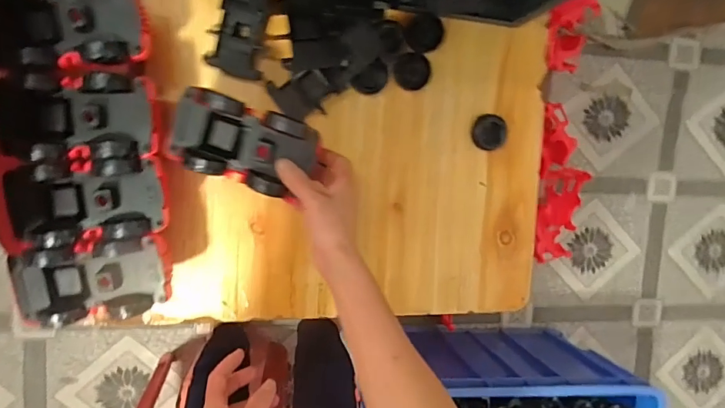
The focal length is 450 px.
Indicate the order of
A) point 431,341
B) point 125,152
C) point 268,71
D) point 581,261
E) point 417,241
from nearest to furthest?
1. point 125,152
2. point 268,71
3. point 417,241
4. point 431,341
5. point 581,261

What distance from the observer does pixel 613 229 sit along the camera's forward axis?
1256mm

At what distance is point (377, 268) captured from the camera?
0.612 m

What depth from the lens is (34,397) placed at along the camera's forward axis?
1.083 m

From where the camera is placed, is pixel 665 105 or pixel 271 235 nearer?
pixel 271 235

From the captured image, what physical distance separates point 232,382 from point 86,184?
26.2 centimetres

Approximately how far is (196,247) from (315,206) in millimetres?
213

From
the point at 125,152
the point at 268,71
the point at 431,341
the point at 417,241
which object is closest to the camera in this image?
the point at 125,152

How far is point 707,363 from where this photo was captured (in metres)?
1.338

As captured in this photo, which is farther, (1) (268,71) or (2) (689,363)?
(2) (689,363)

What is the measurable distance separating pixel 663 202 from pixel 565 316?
0.423 m

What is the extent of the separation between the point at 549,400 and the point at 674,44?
0.966m

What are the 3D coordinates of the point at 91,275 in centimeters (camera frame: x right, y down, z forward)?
(-28.3, 7.4, 47.4)

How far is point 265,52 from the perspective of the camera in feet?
1.796

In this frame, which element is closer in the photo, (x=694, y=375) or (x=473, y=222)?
(x=473, y=222)

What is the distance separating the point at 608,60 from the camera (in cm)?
116.3

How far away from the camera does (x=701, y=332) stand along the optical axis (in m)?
1.334

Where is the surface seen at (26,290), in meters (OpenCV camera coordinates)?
(-0.351, 0.090, 0.474)

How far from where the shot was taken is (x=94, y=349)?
1.086 meters

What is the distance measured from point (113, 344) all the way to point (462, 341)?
85.7 centimetres

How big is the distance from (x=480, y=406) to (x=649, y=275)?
2.103ft

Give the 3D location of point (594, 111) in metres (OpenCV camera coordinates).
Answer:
(0.609, -0.243, 1.190)

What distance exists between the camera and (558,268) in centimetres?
126.0
